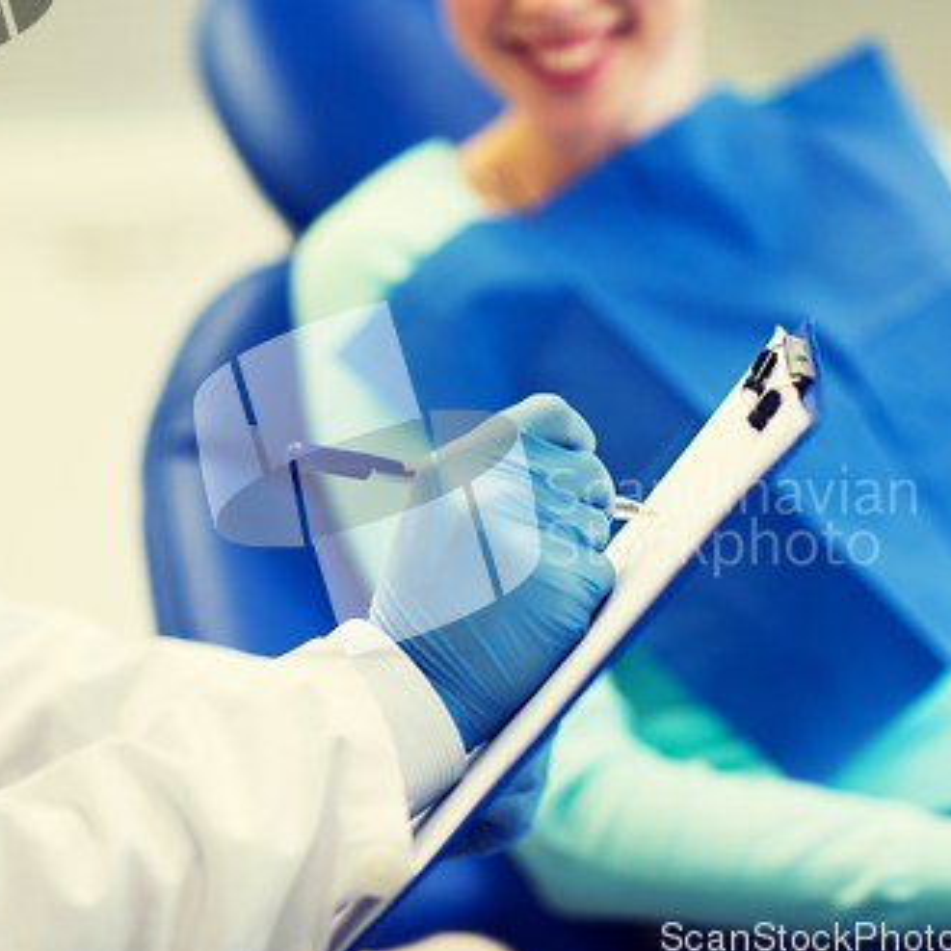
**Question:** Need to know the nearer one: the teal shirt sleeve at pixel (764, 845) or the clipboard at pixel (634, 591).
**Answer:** clipboard

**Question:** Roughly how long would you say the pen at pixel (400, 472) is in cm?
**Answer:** 14.2

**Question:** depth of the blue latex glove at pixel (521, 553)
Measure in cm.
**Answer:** 66.9

